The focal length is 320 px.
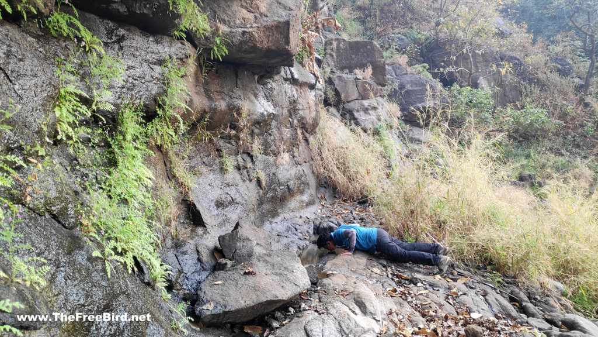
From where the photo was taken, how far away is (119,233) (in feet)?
9.21

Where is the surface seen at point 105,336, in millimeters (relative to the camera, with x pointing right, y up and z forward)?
(-1330, -1153, 2223)

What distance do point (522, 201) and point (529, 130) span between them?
10799 millimetres

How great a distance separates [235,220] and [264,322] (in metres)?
2.09

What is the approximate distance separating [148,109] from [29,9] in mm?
1517

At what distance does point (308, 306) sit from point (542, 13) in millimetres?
25463

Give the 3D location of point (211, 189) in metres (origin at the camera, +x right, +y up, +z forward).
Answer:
(-1.36, -0.33, 5.00)

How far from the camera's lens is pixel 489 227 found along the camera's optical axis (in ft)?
16.1

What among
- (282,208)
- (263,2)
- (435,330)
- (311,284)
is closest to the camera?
(435,330)

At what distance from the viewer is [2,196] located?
2.06 m

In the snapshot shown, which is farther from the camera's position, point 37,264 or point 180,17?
point 180,17

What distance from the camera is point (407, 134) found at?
11.6 m

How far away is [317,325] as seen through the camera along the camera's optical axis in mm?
3105

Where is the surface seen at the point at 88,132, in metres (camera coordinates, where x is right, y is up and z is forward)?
(-2.02, 0.34, 3.10)

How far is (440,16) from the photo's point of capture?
16812mm

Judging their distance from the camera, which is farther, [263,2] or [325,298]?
[263,2]

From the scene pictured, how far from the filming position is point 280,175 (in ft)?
22.0

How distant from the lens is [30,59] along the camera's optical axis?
2.60m

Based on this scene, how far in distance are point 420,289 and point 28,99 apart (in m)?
4.65

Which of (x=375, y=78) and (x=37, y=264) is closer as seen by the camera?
(x=37, y=264)

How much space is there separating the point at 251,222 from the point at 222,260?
1.57 meters

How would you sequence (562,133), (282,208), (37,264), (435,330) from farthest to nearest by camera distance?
(562,133) → (282,208) → (435,330) → (37,264)

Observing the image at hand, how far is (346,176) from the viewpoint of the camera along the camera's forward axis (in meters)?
8.20
